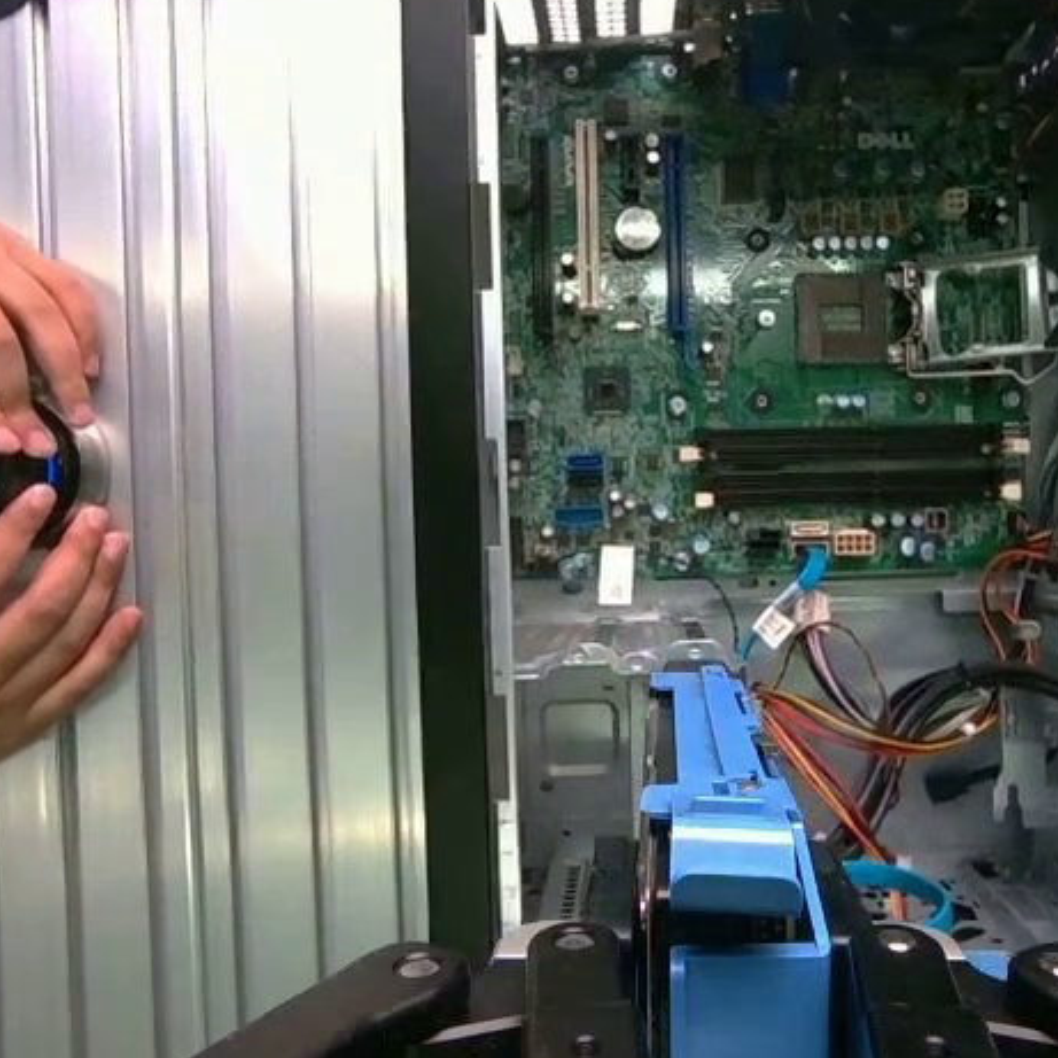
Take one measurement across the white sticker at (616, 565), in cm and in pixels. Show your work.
True size ≈ 2.4 cm
Edge pixels: (616, 545), (616, 604)
Size in the image = 604 − 545 = 59 px
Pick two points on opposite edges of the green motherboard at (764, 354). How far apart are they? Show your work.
True size ≈ 21.9 cm
Edge pixels: (764, 102), (764, 572)
Size in the image = 572 − 102 = 470 px
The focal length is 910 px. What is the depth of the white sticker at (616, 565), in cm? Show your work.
Depth = focal length × true size ÷ size in the image = 910 × 2.4 ÷ 59 = 37.0 cm
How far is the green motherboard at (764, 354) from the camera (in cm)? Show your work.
Depth = focal length × true size ÷ size in the image = 910 × 21.9 ÷ 470 = 42.4 cm
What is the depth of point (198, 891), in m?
0.436
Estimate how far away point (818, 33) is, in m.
0.353
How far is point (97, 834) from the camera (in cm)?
43.2
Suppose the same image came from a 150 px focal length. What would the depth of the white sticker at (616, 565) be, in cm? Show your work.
Depth = focal length × true size ÷ size in the image = 150 × 2.4 ÷ 59 = 6.1 cm
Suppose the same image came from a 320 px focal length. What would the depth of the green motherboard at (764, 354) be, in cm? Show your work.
Depth = focal length × true size ÷ size in the image = 320 × 21.9 ÷ 470 = 14.9 cm
